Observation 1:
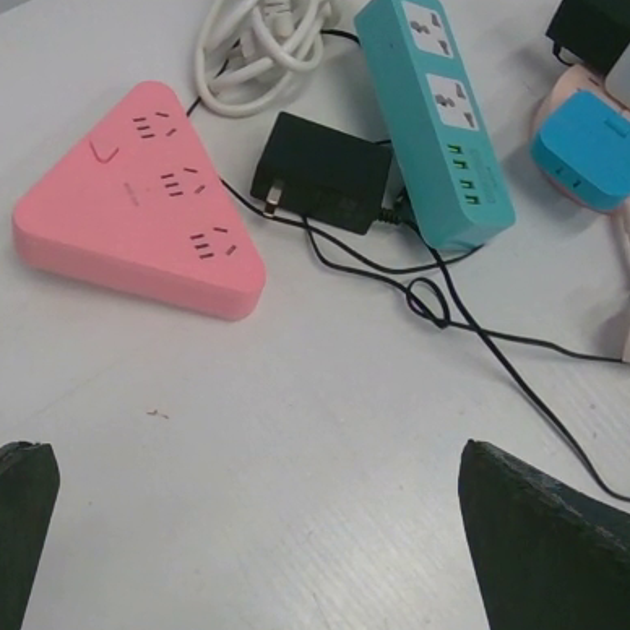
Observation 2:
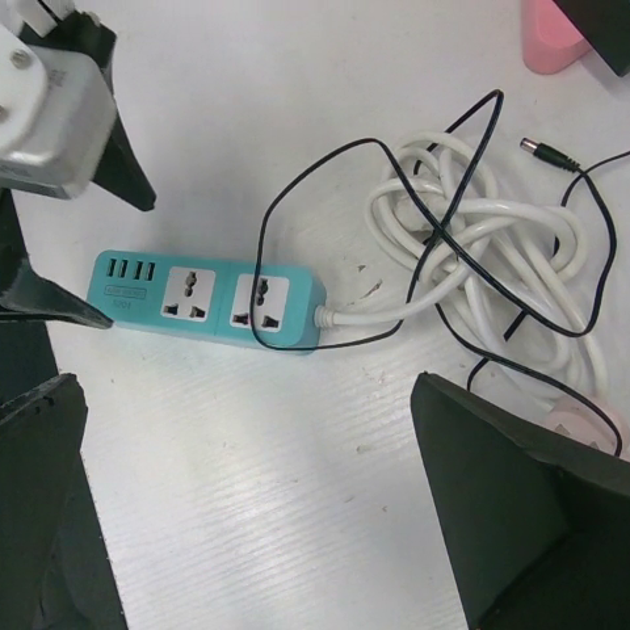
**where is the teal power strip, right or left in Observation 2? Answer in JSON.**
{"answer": "left"}

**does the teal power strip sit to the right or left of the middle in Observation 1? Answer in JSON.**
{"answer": "right"}

